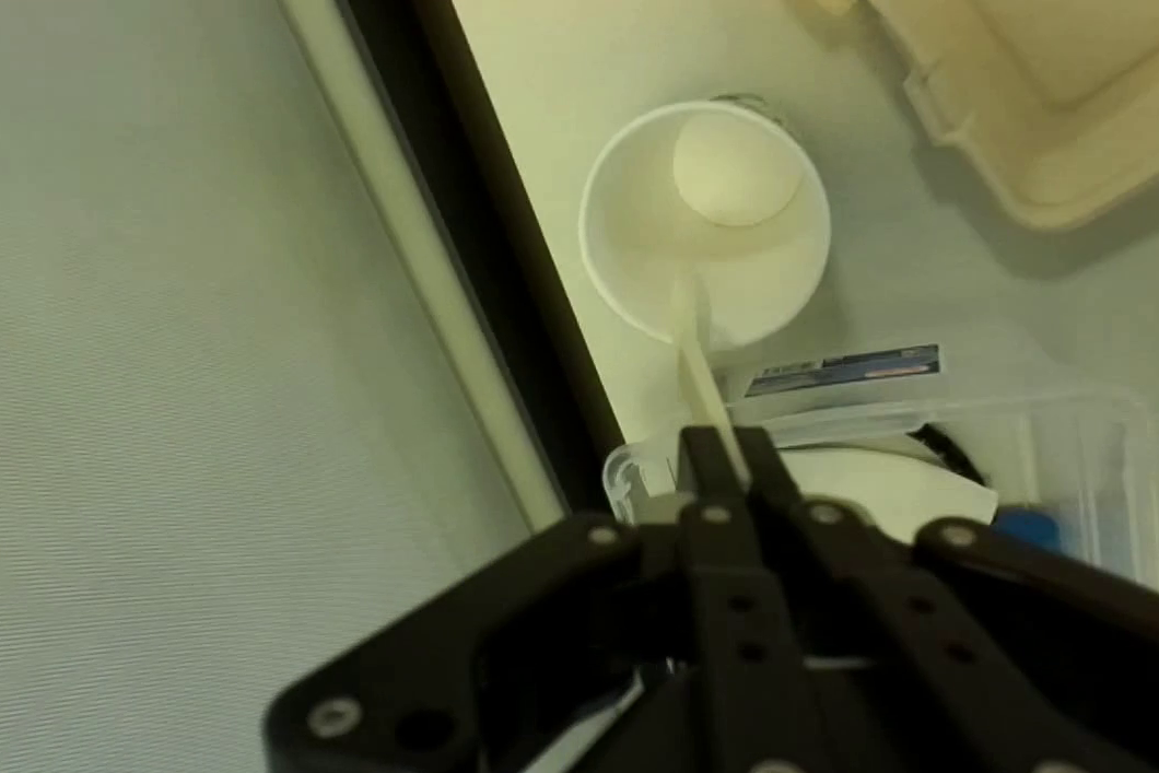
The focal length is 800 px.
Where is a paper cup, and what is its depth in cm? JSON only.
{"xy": [644, 233], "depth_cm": 34.0}
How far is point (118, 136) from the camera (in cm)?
31.7
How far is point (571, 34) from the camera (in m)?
0.38
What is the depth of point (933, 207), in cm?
36.4
